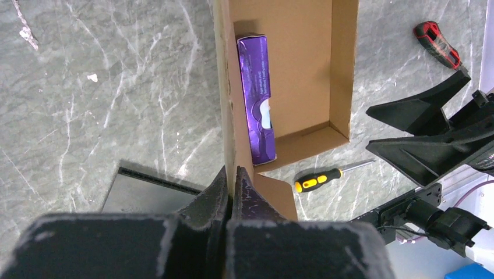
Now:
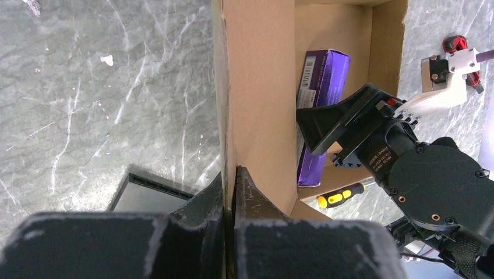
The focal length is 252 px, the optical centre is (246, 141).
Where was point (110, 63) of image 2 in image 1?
[95, 80]
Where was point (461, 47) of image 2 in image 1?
[432, 32]
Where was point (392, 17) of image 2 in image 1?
[346, 13]
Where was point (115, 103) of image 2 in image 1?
[103, 111]
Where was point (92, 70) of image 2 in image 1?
[81, 86]
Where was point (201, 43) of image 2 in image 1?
[169, 56]
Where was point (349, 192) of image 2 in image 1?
[324, 177]
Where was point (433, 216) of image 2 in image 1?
moved
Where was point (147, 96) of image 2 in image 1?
[128, 104]
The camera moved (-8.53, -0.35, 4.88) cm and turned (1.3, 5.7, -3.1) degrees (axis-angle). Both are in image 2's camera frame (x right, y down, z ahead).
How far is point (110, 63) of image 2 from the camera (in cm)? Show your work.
Match in image 1: (95, 80)
Lens distortion: small
With the camera's turn undone = (95, 80) rotated by (-1.3, -5.7, 3.1) degrees = (63, 73)
Parallax in x = 63 - 110 = -47 px
Pixels from centre = 63 - 246 = -183 px
Depth = (focal length * move right - pixels from centre * move ahead) / parallax = (252 * (-8.53) - (-183) * 4.88) / (-47) = (-2149.56 - (-893.04)) / (-47) = -1256.52 / (-47) = 26.7 cm
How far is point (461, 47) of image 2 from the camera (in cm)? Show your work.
Match in image 1: (432, 32)
Lens distortion: small
With the camera's turn undone = (432, 32) rotated by (-1.3, -5.7, 3.1) degrees = (399, 54)
Parallax in x = 399 - 461 = -62 px
Pixels from centre = 399 - 246 = 153 px
Depth = (focal length * move right - pixels from centre * move ahead) / parallax = (252 * (-8.53) - 153 * 4.88) / (-62) = (-2149.56 - 746.64) / (-62) = -2896.2 / (-62) = 46.7 cm
